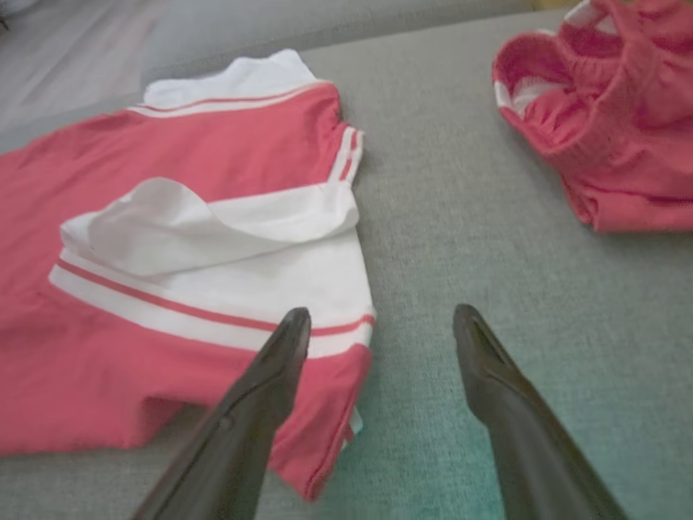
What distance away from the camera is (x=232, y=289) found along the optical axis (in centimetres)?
16.1

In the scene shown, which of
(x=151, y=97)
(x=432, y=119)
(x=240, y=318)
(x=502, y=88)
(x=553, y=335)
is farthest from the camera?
(x=151, y=97)

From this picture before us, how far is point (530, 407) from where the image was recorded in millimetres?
65

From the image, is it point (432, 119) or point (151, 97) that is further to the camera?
point (151, 97)

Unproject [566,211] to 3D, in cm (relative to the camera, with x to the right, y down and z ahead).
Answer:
(10.4, -2.3, 16.2)

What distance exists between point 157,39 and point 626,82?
584mm

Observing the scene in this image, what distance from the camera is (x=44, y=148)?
0.276 metres

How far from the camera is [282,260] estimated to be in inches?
6.55

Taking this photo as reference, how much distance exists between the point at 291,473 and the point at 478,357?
72 mm

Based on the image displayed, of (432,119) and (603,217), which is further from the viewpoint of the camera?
(432,119)

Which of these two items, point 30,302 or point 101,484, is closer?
point 101,484

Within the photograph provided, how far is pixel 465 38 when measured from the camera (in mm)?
290

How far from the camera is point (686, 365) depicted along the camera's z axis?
11.6cm

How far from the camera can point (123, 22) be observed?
1833 millimetres

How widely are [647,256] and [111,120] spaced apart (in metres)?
0.332

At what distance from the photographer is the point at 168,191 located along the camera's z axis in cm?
16.3

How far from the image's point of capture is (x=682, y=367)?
11.6 cm

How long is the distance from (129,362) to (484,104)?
233mm

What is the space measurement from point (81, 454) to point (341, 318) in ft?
0.385

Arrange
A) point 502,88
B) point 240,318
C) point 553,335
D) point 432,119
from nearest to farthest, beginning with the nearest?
point 553,335, point 240,318, point 502,88, point 432,119

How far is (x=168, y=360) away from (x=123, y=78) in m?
1.609

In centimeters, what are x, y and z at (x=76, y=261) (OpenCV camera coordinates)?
(-12.1, 0.1, 16.9)

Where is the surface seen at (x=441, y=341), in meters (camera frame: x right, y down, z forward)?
(0.038, 0.033, 0.138)
